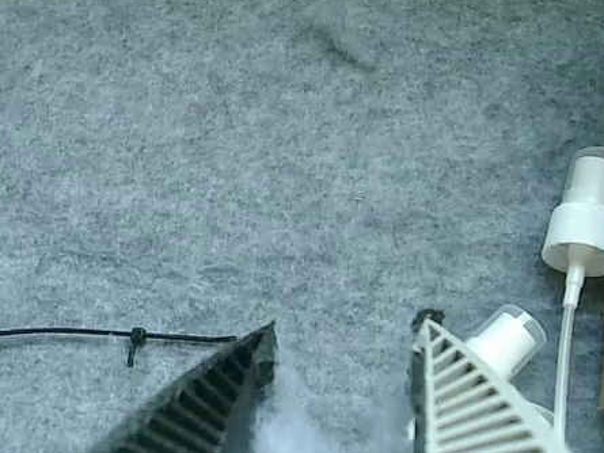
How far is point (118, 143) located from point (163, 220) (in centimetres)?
4.0

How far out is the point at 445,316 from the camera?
20.9 cm

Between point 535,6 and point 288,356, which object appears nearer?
point 288,356

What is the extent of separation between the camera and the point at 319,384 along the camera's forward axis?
202mm

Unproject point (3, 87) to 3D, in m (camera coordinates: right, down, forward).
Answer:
(-0.126, -0.059, 0.261)

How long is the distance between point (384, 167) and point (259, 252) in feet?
0.19

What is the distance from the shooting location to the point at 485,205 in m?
0.22

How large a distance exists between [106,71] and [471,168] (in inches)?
6.07

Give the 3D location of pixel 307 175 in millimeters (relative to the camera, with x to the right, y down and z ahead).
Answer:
(2, -19, 233)

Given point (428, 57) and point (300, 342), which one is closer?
point (300, 342)

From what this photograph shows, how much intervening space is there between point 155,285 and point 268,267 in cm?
4.1

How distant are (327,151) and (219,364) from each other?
13.1cm

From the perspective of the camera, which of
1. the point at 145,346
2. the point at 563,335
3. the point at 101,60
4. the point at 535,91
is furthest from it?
the point at 101,60

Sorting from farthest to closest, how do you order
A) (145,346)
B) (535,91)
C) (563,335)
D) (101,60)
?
1. (101,60)
2. (535,91)
3. (145,346)
4. (563,335)

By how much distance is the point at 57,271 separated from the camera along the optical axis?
8.89 inches

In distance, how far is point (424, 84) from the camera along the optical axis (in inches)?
9.66

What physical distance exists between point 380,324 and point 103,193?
11.7cm

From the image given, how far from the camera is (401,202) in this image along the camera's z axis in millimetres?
226

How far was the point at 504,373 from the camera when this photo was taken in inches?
7.37

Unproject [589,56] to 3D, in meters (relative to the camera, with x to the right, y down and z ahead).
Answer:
(0.112, -0.066, 0.244)

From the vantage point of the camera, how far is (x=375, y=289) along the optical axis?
0.21 metres

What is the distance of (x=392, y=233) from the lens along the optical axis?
0.727 ft

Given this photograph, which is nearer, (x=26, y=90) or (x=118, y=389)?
(x=118, y=389)
